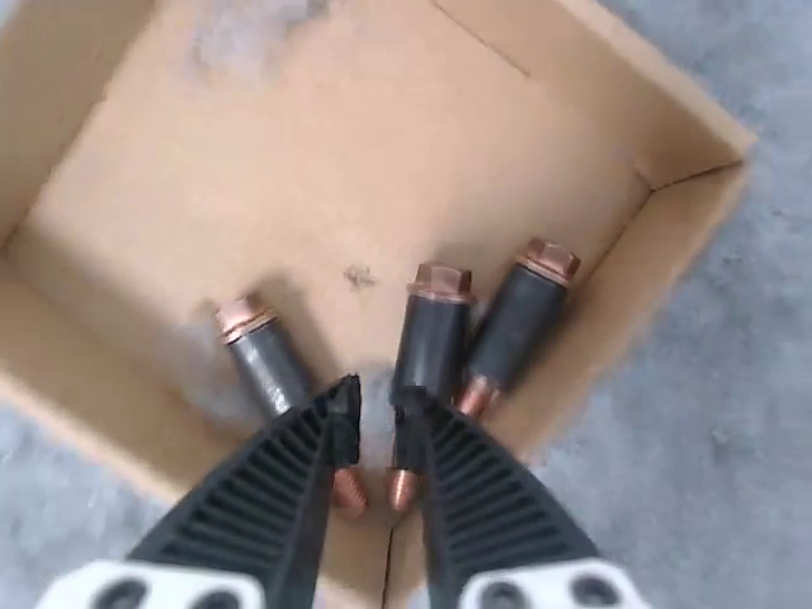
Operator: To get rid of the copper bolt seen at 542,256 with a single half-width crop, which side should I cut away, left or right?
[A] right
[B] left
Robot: [A] right
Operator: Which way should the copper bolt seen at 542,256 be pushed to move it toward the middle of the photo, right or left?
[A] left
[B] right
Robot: [A] left
